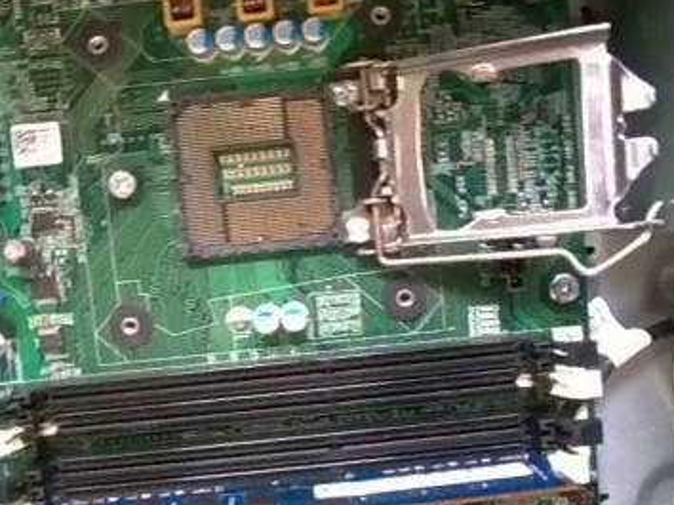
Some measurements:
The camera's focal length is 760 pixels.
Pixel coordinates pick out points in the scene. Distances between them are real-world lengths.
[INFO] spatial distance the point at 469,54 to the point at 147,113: 0.084 m.
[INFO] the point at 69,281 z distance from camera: 0.200 m.
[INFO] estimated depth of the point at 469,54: 0.193 m.
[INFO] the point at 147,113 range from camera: 0.202 m.
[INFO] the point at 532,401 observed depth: 0.203 m.
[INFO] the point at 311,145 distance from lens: 0.203 m.
